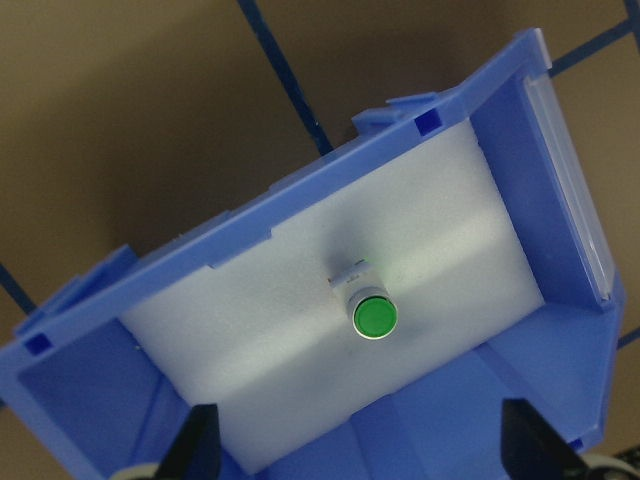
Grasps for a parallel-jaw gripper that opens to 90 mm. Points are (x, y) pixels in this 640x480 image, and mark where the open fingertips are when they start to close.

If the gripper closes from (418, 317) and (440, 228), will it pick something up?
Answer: No

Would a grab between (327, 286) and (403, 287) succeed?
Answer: Yes

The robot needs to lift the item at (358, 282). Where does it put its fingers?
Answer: [[331, 317], [397, 279]]

